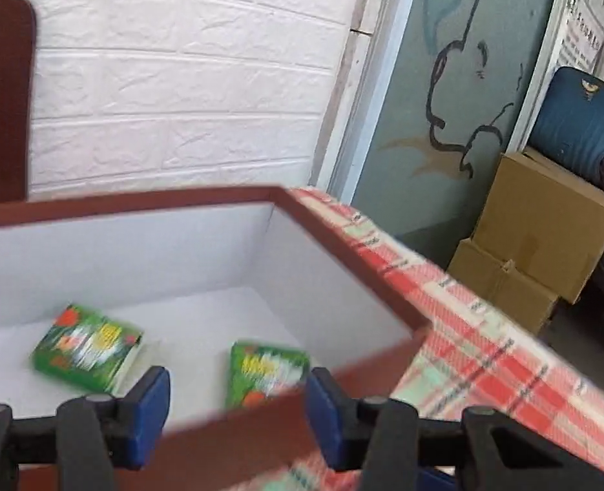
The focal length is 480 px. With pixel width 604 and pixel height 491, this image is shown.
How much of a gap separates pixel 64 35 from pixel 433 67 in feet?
2.27

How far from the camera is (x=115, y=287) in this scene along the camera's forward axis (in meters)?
0.34

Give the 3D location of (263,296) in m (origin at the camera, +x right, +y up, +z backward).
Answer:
(-0.033, -0.043, -0.412)

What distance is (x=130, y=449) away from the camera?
8.9 centimetres

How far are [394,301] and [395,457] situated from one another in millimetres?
237

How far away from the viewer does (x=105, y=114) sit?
1.538 feet

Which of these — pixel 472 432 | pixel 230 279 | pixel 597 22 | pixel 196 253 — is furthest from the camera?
pixel 597 22

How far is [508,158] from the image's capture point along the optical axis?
1.19 m

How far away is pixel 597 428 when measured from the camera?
38.6 cm

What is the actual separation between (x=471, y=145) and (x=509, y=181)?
144mm

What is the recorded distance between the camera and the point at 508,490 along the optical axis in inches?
2.42

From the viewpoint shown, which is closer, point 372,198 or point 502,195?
point 372,198

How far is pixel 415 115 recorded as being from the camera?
89.9cm

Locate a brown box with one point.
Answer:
[93,208]

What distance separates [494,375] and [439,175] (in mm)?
765

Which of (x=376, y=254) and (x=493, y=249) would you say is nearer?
(x=376, y=254)

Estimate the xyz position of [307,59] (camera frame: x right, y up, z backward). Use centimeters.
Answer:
(1.3, 26.3, -64.9)

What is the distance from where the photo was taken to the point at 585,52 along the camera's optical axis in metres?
1.55
